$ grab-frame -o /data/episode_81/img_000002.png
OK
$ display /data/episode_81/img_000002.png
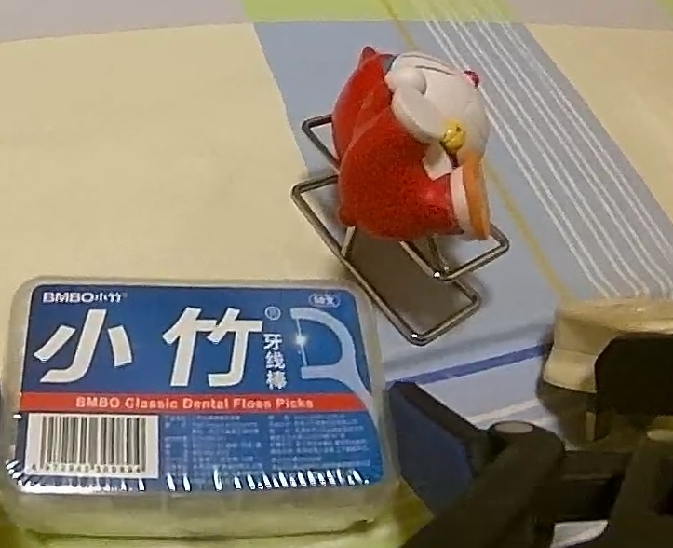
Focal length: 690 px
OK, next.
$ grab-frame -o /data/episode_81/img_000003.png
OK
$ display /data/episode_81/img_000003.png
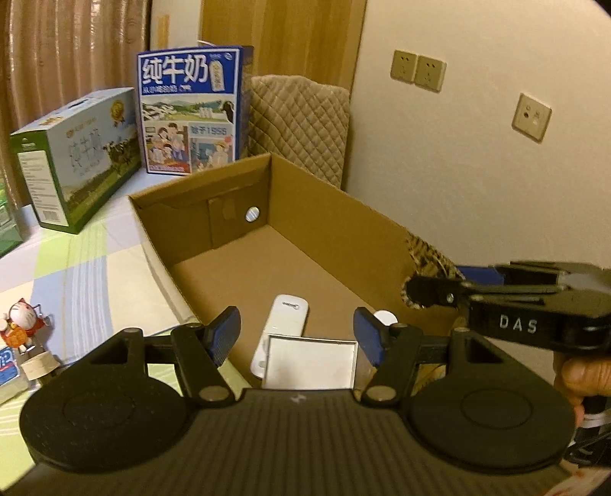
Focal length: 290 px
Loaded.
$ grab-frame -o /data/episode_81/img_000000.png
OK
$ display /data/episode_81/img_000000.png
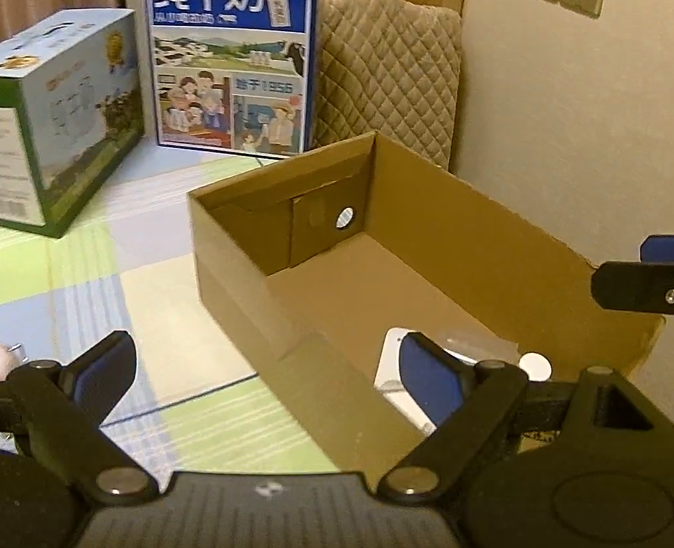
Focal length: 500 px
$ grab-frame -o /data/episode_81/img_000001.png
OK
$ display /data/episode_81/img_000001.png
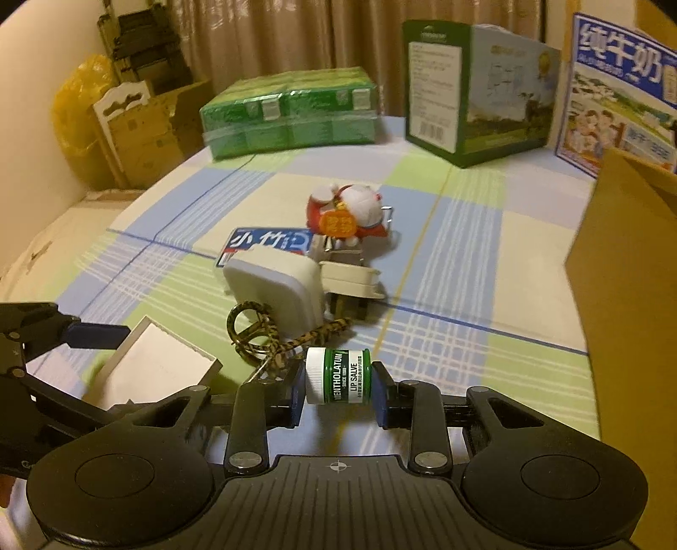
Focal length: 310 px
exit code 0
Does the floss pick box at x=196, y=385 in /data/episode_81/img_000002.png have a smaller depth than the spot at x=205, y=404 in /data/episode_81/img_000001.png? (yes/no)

No.

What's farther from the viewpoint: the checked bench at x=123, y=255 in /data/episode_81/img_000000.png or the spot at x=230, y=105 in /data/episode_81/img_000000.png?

The spot at x=230, y=105 in /data/episode_81/img_000000.png.

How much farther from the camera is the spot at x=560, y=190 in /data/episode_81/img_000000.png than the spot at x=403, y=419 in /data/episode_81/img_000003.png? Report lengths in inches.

32.7 inches.

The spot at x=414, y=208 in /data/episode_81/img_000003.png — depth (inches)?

About 31.7 inches.

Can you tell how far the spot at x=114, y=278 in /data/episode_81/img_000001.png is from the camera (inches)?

About 11.5 inches.

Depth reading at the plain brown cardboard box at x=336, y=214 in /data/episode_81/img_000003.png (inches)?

About 13.8 inches.

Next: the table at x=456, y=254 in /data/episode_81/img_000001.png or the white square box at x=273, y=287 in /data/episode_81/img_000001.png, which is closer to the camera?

The white square box.

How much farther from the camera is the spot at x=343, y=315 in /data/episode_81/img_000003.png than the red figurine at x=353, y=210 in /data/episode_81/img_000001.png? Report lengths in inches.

4.5 inches.

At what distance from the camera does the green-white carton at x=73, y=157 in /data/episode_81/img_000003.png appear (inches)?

About 14.0 inches.

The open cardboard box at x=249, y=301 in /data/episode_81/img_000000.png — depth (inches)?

About 14.1 inches.

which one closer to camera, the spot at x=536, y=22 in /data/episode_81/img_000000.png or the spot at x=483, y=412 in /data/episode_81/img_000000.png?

The spot at x=483, y=412 in /data/episode_81/img_000000.png.

